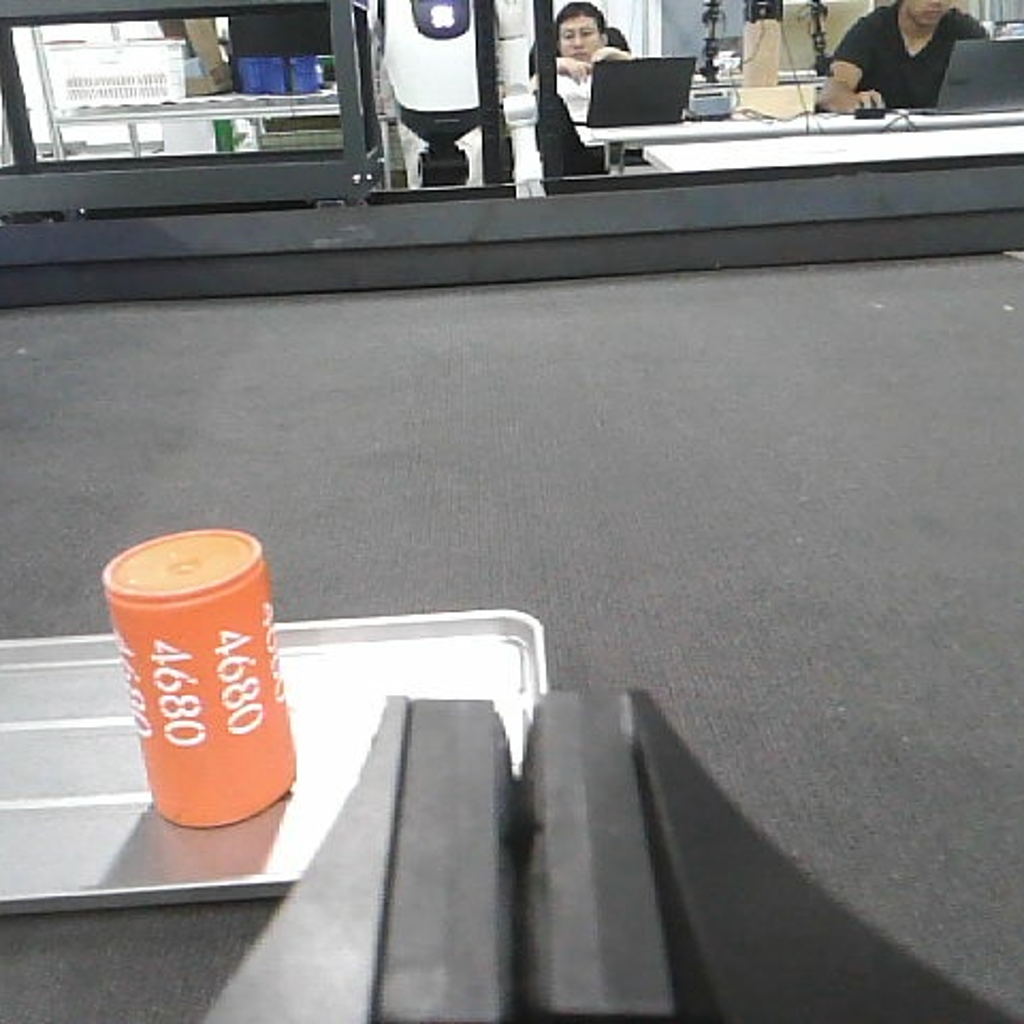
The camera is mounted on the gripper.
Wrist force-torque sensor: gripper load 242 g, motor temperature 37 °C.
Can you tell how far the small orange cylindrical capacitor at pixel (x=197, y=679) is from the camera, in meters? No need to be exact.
0.30
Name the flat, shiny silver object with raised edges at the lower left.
A metal tray.
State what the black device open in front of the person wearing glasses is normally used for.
It is a laptop, normally used for computing tasks such as typing, programming and browsing.
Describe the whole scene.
An orange cylinder with white numbers printed on it stands on a silver tray, on a dark grey textured surface, with black gripper fingers in front. Beyond a dark frame, two people sit at a white table with laptops, near a white robot-like machine and shelves holding bins.
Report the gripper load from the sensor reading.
The gripper load is 242 g.
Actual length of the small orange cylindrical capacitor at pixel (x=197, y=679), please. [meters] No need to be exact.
0.09
